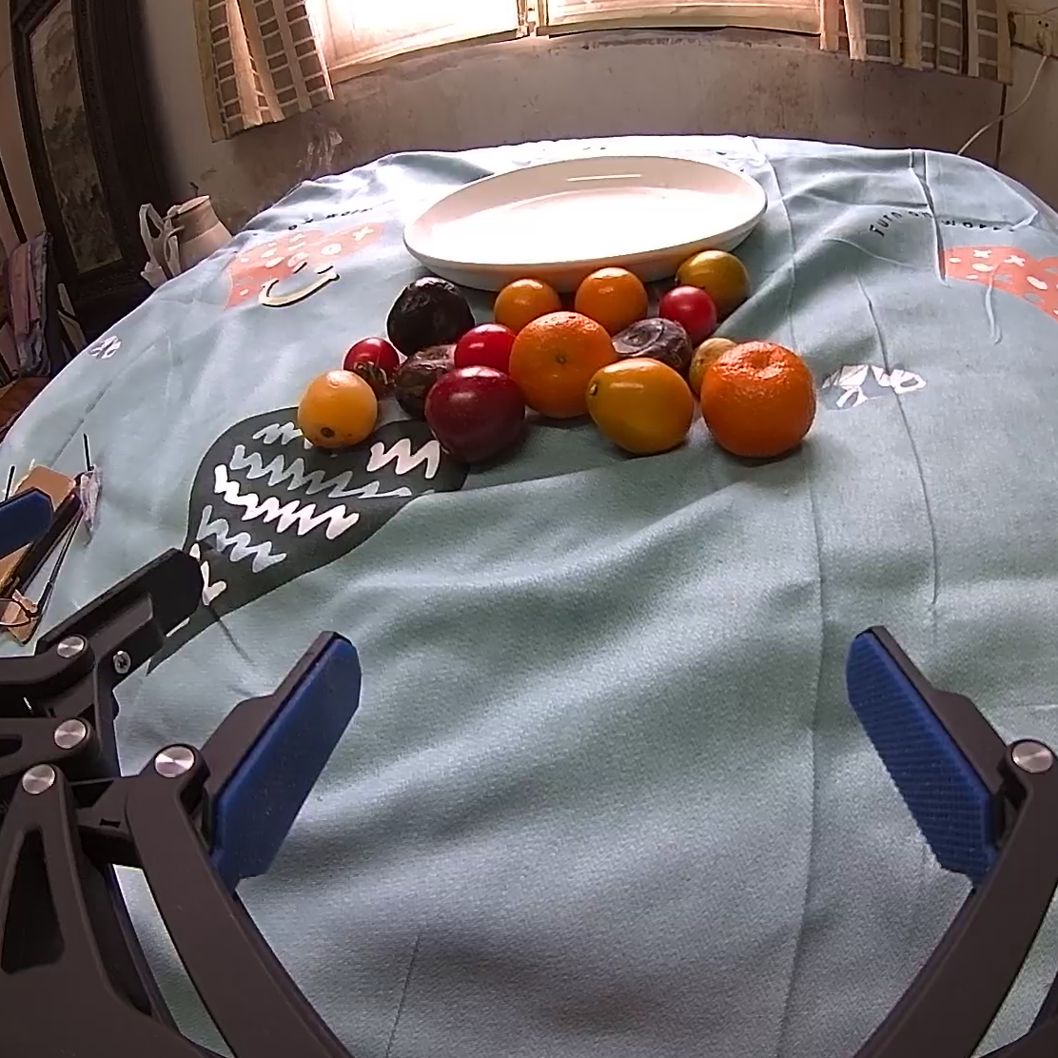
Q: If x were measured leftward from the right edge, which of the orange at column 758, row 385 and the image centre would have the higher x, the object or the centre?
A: the centre
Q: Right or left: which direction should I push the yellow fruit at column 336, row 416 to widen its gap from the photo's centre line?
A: left
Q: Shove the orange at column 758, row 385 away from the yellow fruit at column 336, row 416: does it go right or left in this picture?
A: right
